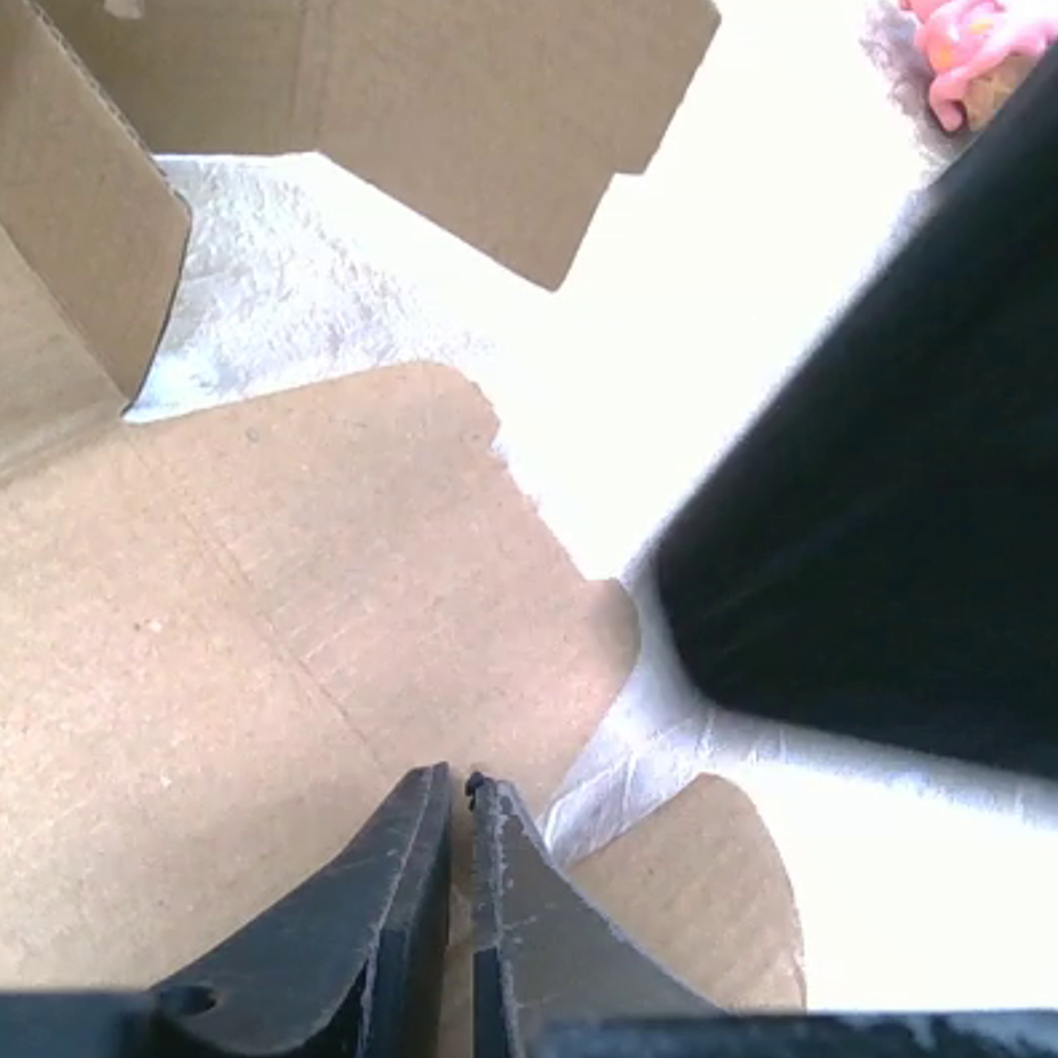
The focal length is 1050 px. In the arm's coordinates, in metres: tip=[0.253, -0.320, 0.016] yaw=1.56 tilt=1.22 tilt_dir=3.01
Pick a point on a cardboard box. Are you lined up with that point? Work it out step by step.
Cardboard box: at (30, 687)
Where the gripper would land if lowered straight down: (448, 812)
Offset right in the image ≈ -0.059 m
Offset up in the image ≈ 0.012 m
Image right, in the arm's axes = (cos(yaw), sin(yaw)) = (cos(1.56), sin(1.56)) = (0.011, 1.000)
Image up, in the arm's axes = (-sin(yaw), cos(yaw)) = (-1.000, 0.011)
Move = offset right * image right + offset up * image up = -0.059 * (0.011, 1.000) + 0.012 * (-1.000, 0.011) = (-0.013, -0.059) m
Goal = tip + move = (0.253, -0.320) + (-0.013, -0.059) = (0.240, -0.379) m
Distance to move = sqrt((-0.013)^2 + (-0.059)^2) = 0.060 m
Lined up (within 0.02 m)? 0.060 >= 0.02, so no
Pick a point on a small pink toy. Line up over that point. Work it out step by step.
Small pink toy: at (987, 33)
Where the gripper would land if lowered straight down: (448, 812)
Offset right in the image ≈ 0.113 m
Offset up in the image ≈ 0.176 m
Image right, in the arm's axes = (cos(yaw), sin(yaw)) = (cos(1.56), sin(1.56)) = (0.011, 1.000)
Image up, in the arm's axes = (-sin(yaw), cos(yaw)) = (-1.000, 0.011)
Move = offset right * image right + offset up * image up = 0.113 * (0.011, 1.000) + 0.176 * (-1.000, 0.011) = (-0.175, 0.115) m
Goal = tip + move = (0.253, -0.320) + (-0.175, 0.115) = (0.078, -0.205) m
Distance to move = sqrt((-0.175)^2 + 0.115^2) = 0.209 m
Lined up to begin with (within 0.02 m)? 0.209 >= 0.02, so no
